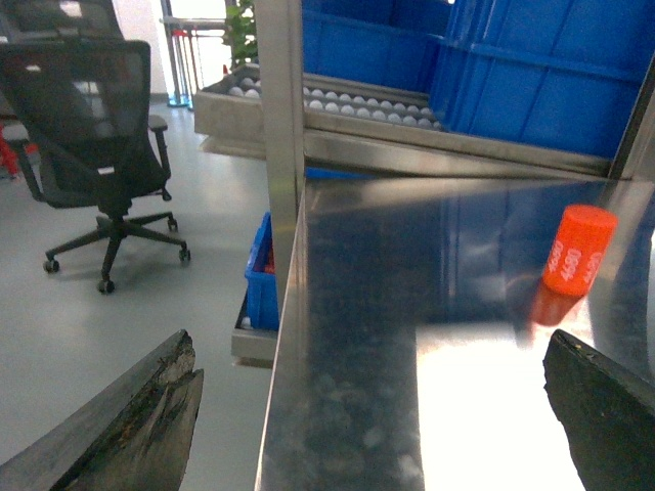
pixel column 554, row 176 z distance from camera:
75.4 centimetres
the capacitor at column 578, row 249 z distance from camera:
40.4 centimetres
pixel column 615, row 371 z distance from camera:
8.0 centimetres
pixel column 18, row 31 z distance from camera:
138.7 centimetres
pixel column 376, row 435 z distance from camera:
28.1 centimetres
